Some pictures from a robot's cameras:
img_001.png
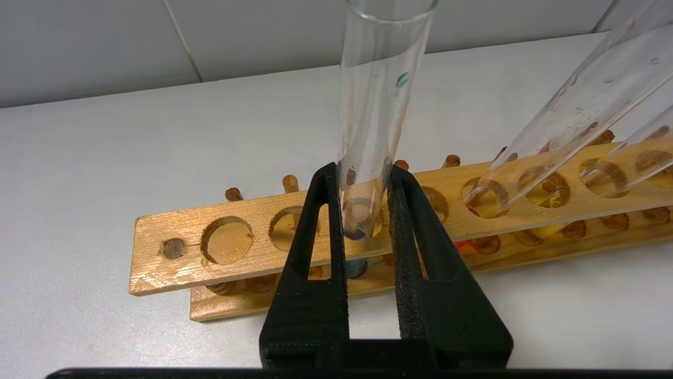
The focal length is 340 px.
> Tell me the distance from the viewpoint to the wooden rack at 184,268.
approx. 5.6 inches
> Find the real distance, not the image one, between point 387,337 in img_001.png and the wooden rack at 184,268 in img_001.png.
approx. 5.1 inches
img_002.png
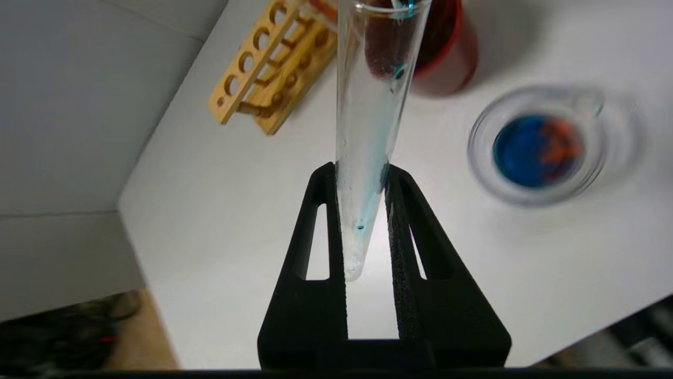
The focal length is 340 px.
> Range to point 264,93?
approx. 17.1 inches
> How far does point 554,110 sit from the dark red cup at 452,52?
approx. 4.2 inches
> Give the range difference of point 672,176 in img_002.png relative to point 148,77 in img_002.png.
approx. -12.1 inches
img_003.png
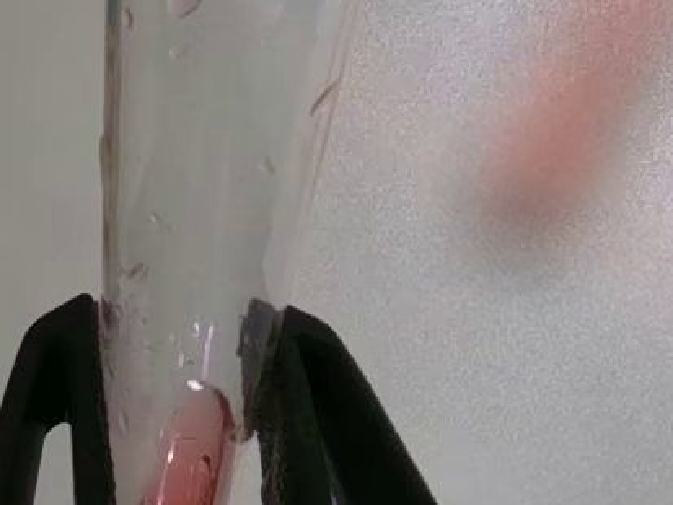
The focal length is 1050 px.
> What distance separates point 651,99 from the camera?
approx. 8.0 inches
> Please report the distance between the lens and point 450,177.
approx. 9.1 inches
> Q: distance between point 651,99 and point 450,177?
approx. 1.7 inches
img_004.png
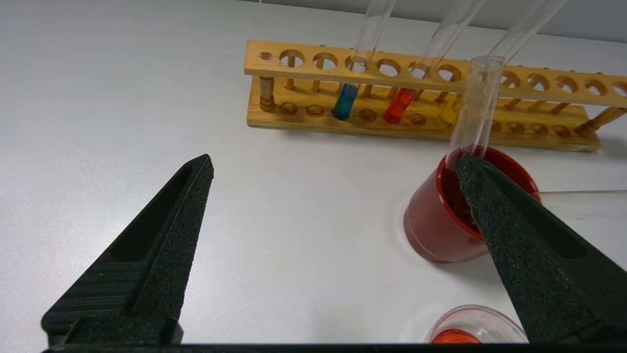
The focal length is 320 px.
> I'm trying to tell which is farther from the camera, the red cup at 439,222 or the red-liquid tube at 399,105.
the red-liquid tube
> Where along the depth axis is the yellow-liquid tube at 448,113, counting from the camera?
approx. 13.8 inches
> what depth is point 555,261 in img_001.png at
approx. 9.0 inches
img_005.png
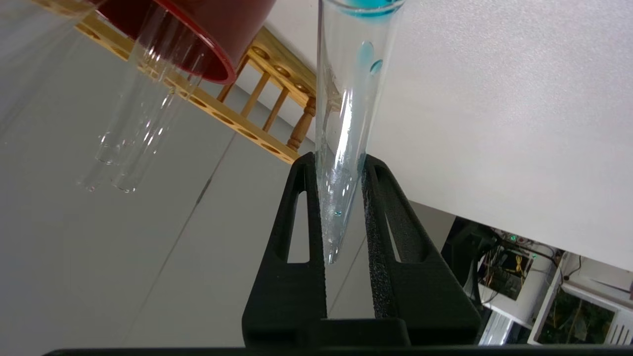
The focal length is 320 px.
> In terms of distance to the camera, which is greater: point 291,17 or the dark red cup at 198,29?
point 291,17
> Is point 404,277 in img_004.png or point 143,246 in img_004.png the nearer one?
point 143,246 in img_004.png
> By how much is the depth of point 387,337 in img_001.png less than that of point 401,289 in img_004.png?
3.0 inches
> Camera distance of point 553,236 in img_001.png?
approx. 8.7 inches
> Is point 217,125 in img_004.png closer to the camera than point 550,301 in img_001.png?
nope
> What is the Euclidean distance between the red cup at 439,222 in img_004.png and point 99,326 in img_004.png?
approx. 9.0 inches
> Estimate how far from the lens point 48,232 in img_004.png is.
approx. 10.9 inches
